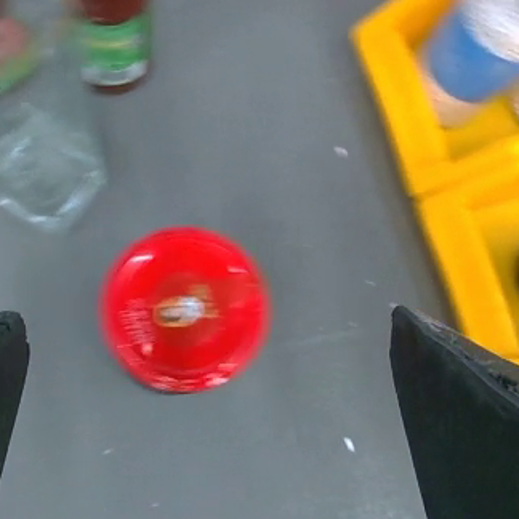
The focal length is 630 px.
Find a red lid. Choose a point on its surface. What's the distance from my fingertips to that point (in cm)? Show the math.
Where the fingertips would meet: at (206, 325), depth ≈ 14.9 cm
Red lid: at (185, 303), depth ≈ 24.7 cm
Ahead = object depth - fingertip depth = 24.7 - 14.9 = 9.8 cm
Right of the fingertips ≈ -0.8 cm
Down from the fingertips ≈ 0.4 cm
Straight-line distance = sqrt(ahead^2 + right^2 + down^2) = sqrt(9.8^2 + (-0.8)^2 + 0.4^2) = 9.8 cm
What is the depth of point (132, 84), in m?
0.40
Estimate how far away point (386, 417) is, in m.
0.38
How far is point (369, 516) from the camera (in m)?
0.36
